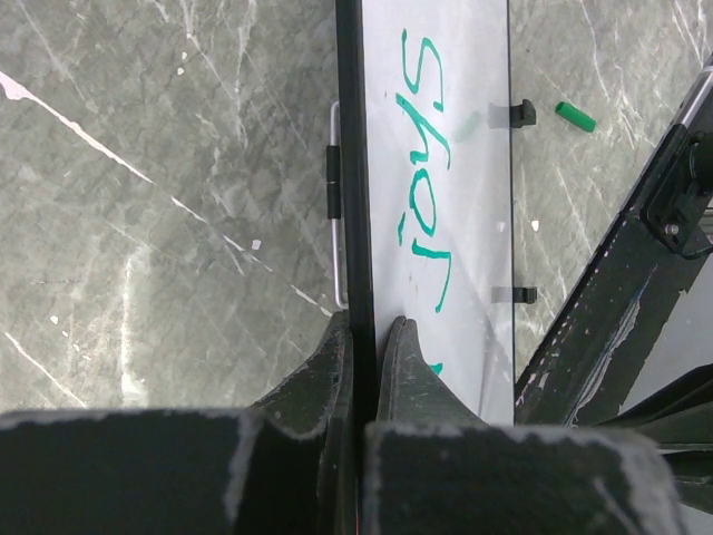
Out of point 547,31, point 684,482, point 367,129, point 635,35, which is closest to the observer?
point 367,129

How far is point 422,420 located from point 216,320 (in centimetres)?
28.1

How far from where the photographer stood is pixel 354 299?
4.87 inches

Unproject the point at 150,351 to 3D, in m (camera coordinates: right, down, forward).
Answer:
(-0.132, 0.055, 0.324)

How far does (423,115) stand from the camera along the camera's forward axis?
167 millimetres

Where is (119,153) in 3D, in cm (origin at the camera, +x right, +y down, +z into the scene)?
(-14.6, -7.1, 31.2)

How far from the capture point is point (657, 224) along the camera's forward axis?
462mm

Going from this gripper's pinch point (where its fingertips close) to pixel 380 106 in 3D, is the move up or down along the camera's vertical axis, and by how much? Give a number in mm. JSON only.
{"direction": "up", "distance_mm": 62}

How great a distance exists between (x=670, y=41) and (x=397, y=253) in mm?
509

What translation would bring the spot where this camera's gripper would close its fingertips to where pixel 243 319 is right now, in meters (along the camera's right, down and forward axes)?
(-0.085, 0.018, 0.193)

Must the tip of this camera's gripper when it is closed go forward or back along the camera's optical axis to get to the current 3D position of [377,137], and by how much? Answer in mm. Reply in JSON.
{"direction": "back", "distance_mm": 22}

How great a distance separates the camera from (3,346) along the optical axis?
299 mm

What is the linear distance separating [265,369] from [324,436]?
29.6 cm

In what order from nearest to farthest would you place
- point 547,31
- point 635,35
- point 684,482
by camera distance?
point 684,482
point 547,31
point 635,35

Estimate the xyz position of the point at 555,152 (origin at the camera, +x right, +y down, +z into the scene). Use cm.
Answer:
(18.3, -10.6, 42.6)

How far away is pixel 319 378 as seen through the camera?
96mm

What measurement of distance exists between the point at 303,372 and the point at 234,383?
0.853 feet

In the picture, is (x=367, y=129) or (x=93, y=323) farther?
(x=93, y=323)

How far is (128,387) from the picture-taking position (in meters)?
0.321

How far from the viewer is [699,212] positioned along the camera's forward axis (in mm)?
480

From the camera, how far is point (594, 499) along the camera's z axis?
0.099ft

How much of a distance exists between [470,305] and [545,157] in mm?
249

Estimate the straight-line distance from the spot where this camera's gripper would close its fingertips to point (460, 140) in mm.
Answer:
112

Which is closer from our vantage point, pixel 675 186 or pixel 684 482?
pixel 684 482

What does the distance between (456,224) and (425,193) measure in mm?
47

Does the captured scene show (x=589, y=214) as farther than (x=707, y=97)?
No

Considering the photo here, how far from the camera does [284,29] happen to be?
0.341 metres
